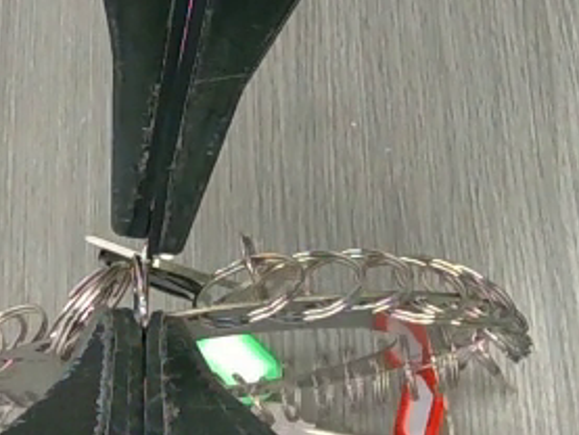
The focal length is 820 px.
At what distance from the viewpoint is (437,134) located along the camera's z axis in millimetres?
340

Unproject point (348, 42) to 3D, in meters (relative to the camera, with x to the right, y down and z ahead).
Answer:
(0.024, -0.074, 0.360)

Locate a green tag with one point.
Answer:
(235, 356)

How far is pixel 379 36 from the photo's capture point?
35.8 cm

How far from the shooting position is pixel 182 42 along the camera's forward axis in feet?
0.380

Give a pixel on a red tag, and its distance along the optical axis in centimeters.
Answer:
(412,400), 30.9 centimeters

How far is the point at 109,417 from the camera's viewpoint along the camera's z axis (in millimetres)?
91

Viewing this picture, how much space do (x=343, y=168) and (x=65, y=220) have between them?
12.8cm

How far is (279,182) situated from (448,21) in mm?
96

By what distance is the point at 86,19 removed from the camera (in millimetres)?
396

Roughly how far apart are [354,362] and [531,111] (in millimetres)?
119

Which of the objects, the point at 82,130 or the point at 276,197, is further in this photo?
the point at 82,130

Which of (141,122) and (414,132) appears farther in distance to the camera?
(414,132)

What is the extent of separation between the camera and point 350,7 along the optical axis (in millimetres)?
365

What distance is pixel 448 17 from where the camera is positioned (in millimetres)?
353

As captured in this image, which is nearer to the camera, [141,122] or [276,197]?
[141,122]

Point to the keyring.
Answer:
(368, 285)

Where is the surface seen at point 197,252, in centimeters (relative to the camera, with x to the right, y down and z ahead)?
(-4.0, 1.5, 34.9)

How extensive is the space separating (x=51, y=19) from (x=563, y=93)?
9.38 inches

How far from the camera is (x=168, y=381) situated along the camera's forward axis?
0.342 feet
